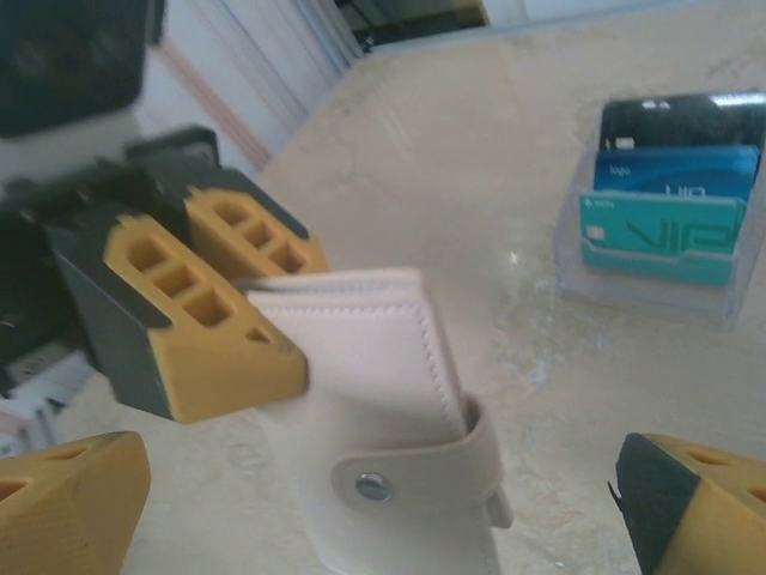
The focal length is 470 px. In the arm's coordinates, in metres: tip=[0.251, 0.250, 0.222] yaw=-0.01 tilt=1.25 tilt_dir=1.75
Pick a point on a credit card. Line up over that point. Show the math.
Credit card: at (719, 170)
Going straight down, the gripper lands at: (460, 510)
Gap right in the picture ~ 0.138 m
Gap up in the picture ~ 0.193 m
Picture right, in the arm's axes = (cos(yaw), sin(yaw)) = (cos(-0.01), sin(-0.01)) = (1.000, -0.010)
Picture up, in the arm's axes = (-sin(yaw), cos(yaw)) = (0.010, 1.000)
Move = gap right * picture right + gap up * picture up = 0.138 * (1.000, -0.010) + 0.193 * (0.010, 1.000) = (0.140, 0.192) m
Goal = tip + move = (0.251, 0.250) + (0.140, 0.192) = (0.391, 0.442) m
Distance to move = sqrt(0.140**2 + 0.192**2) = 0.238 m
Lined up already (within 0.02 m)? 0.238 >= 0.02, so no
